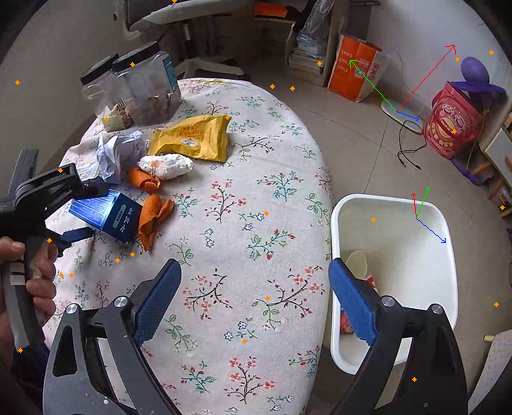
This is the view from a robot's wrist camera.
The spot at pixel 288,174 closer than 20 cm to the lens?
No
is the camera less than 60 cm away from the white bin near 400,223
Yes
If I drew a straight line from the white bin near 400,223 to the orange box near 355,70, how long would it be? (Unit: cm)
82.1
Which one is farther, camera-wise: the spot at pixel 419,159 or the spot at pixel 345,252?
spot at pixel 419,159
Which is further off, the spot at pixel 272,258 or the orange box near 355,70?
orange box near 355,70
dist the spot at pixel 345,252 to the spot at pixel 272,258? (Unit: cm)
24.3
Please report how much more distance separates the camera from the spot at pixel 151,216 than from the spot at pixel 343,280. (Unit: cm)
12.4
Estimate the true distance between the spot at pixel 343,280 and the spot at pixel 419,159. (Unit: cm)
89.1
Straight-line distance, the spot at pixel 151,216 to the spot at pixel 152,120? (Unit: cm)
22.9
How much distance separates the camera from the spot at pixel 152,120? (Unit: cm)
32.5
